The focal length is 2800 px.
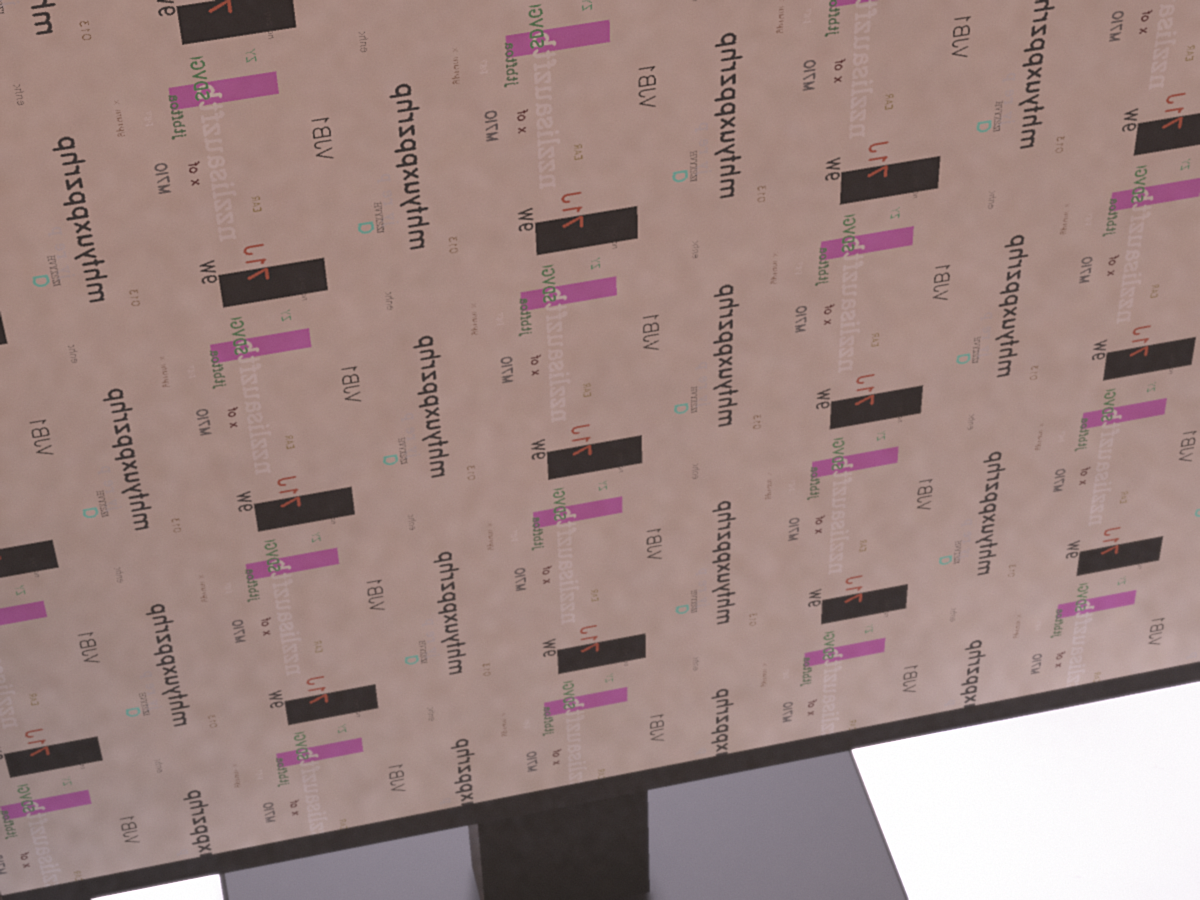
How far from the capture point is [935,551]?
825 millimetres

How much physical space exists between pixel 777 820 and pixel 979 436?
202 mm

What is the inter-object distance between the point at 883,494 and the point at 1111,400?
0.230 ft

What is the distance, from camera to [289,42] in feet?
2.14

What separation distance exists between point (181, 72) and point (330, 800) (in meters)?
0.27

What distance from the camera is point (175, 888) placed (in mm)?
942

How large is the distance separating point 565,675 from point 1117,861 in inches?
8.99

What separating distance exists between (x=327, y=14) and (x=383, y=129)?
1.45 inches

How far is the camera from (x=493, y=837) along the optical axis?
886 millimetres

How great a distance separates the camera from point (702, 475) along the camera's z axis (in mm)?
781

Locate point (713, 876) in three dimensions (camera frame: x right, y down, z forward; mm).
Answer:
(38, 141, 928)

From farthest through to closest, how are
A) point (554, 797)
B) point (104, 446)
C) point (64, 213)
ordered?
1. point (554, 797)
2. point (104, 446)
3. point (64, 213)

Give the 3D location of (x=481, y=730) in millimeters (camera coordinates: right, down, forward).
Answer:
(-35, 83, 834)

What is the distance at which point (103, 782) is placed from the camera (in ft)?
2.66

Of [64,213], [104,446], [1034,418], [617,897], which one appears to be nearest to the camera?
[64,213]

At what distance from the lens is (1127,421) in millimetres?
806

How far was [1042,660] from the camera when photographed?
872 millimetres

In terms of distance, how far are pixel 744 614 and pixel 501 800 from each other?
99mm

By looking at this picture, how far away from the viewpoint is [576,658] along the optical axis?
822 millimetres

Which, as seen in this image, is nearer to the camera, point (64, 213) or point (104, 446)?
point (64, 213)

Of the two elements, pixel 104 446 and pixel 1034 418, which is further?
pixel 1034 418

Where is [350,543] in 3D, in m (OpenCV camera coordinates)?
(-0.068, 0.026, 0.768)

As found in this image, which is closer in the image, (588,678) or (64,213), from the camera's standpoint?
(64,213)
